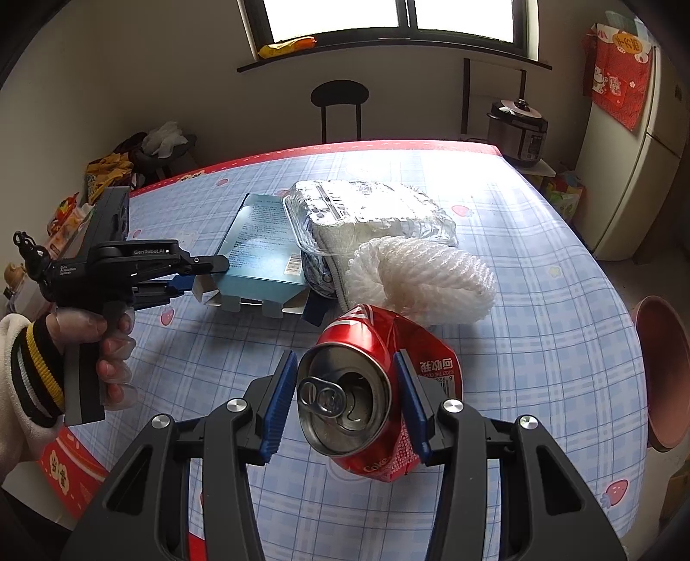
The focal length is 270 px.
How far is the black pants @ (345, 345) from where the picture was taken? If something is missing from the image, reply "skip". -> skip
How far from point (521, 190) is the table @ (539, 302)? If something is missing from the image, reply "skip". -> 7.9 inches.
